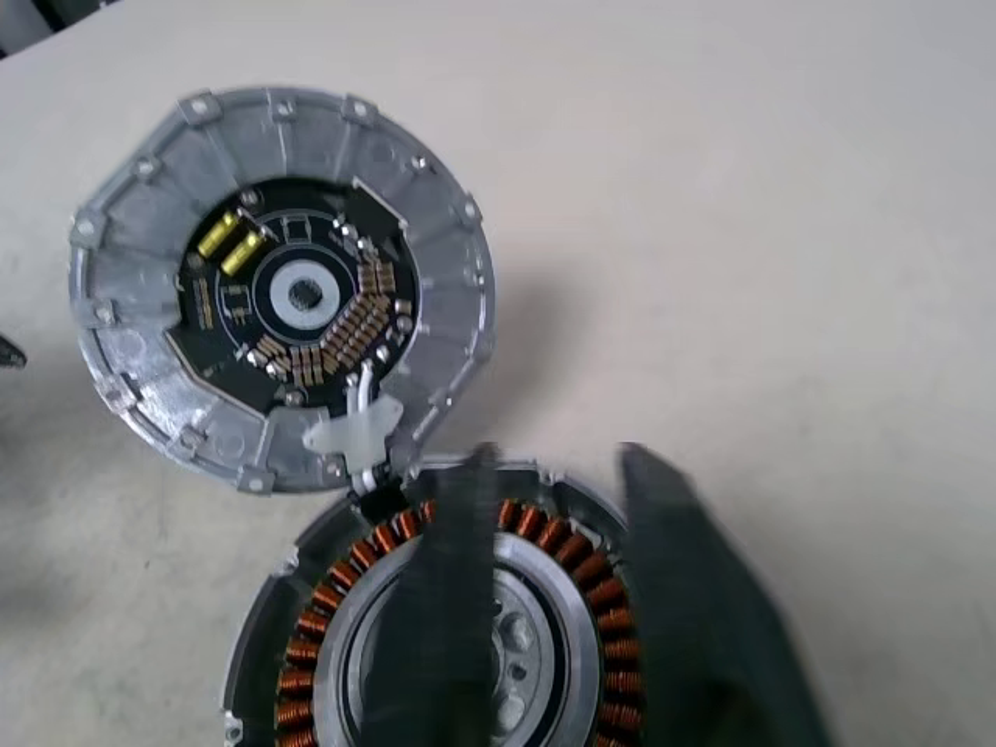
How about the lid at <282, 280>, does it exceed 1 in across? Yes.
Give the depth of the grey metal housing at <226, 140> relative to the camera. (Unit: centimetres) 11.2
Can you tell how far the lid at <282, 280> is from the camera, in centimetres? 12.1
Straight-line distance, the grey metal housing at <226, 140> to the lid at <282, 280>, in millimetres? 27
